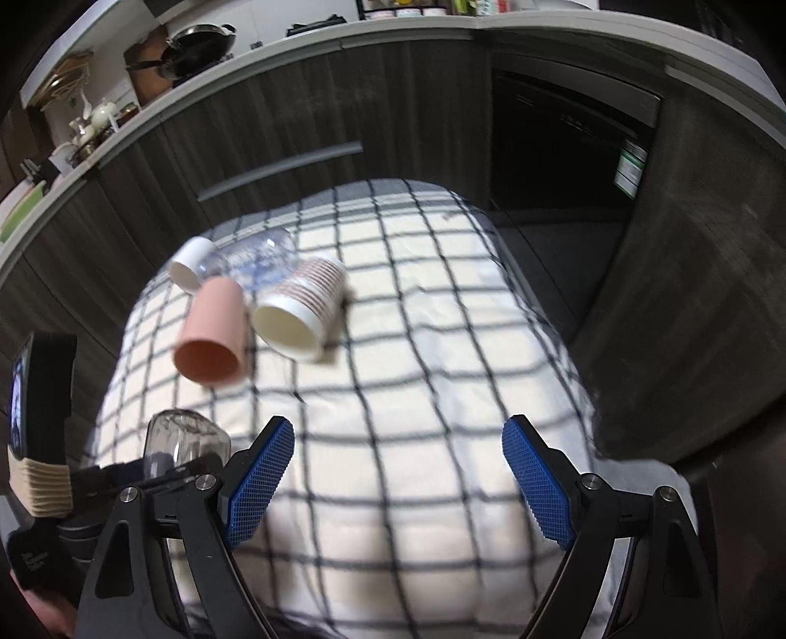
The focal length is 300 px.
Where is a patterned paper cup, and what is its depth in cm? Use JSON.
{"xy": [293, 318], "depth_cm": 24.0}
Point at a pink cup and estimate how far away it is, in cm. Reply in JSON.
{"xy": [209, 356], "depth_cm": 27.1}
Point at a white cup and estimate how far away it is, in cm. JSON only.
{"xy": [184, 267], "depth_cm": 32.9}
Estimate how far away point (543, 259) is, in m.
0.705
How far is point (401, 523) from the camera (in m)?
0.188
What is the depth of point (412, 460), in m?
0.216
